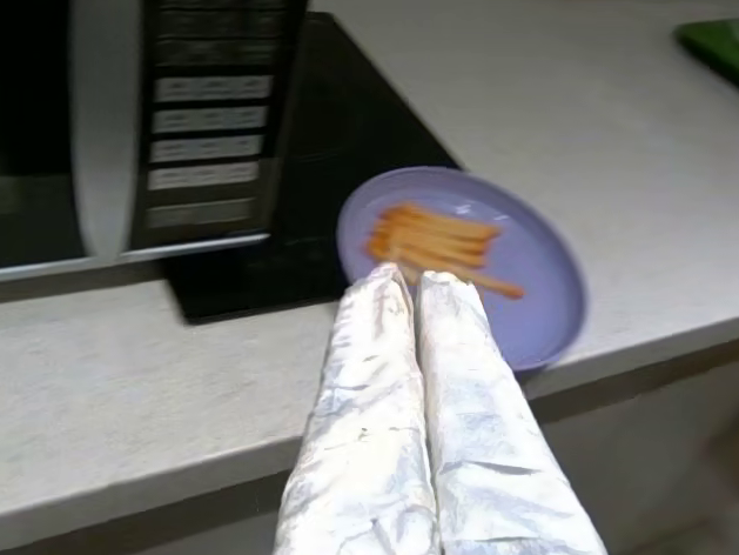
The plate at (538, 262) is how far from the spot at (316, 314) in mm? A rough figure will do. Number only. Answer: 203
Which is nearest the camera out of the plate at (538, 262) and the spot at (316, 314)? Answer: spot at (316, 314)
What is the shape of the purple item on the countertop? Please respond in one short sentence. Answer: The purple item is round.
How far from the camera would you say the spot at (632, 49) is in mm? A rough figure will do. Number only. Answer: 1060
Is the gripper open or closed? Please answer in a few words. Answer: Closed, or very nearly so.
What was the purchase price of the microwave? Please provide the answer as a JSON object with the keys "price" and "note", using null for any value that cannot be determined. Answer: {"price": null, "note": "The purchase price cannot be determined from the photo."}
